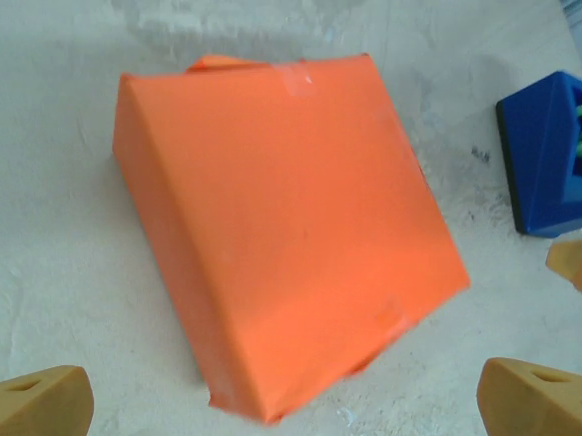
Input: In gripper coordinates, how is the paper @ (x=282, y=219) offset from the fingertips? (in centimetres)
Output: 0.0 centimetres to the right, 0.3 centimetres up, 8.9 centimetres forward
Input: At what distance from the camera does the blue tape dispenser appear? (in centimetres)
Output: 37.0 centimetres
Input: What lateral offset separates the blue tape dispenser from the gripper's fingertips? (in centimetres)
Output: 26.1 centimetres to the right
